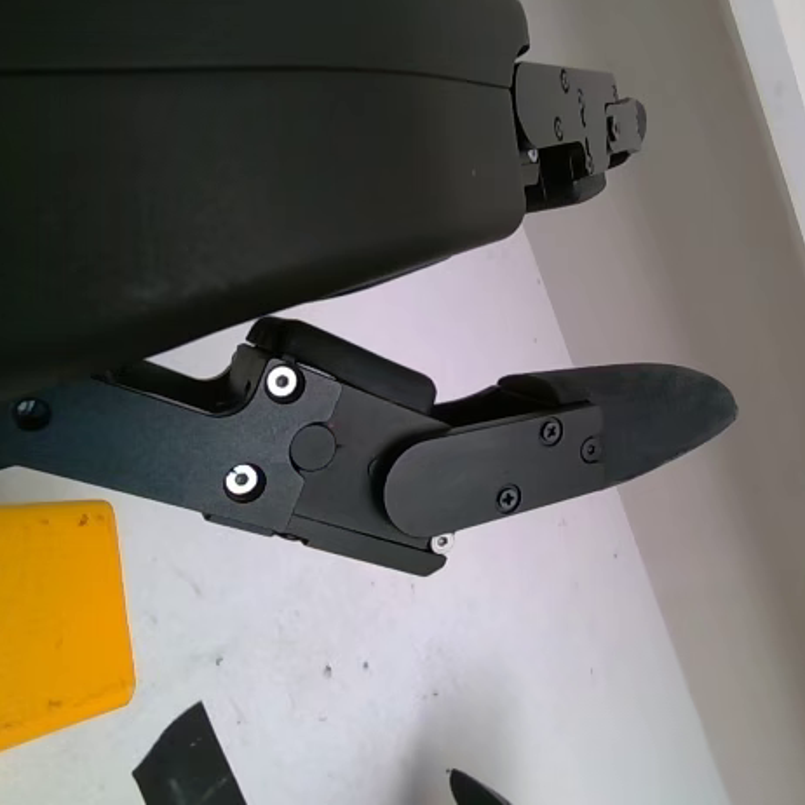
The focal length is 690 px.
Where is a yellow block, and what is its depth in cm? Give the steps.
Position in the image: (7, 631)
Edges: (8, 506), (22, 743)
Apparent span = √((22 - 8)² + (743 - 506)²) = 237 px
Real span ≈ 4.5 cm
Distance from the camera = focal length · real span / apparent span = 690 · 4.5 / 237 = 13.1 cm
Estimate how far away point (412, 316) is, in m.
0.420
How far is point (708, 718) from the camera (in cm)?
71.2
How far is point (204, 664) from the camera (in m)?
0.226
